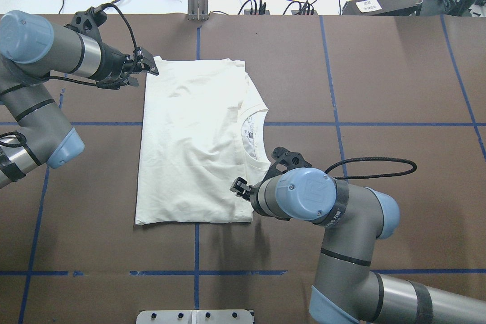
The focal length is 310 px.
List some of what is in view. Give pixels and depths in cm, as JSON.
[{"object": "aluminium frame post", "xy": [197, 10], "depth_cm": 99.0}]
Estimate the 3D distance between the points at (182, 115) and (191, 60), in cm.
18.7
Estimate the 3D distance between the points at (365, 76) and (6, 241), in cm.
110.0
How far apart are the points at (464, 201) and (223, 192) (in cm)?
63.6
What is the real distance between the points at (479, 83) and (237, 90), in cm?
74.0
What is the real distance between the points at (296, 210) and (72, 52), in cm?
44.2
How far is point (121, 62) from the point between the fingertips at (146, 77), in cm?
13.3
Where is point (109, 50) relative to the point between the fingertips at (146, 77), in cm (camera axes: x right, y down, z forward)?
-4.4, -0.9, -15.6
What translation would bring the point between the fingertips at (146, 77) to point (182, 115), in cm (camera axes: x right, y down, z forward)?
7.8, 7.6, 12.6
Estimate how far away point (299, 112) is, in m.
0.92
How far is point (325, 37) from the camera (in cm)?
101.4
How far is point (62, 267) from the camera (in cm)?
76.0
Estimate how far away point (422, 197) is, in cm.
82.6
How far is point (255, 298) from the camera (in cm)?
73.8
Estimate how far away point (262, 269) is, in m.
0.76
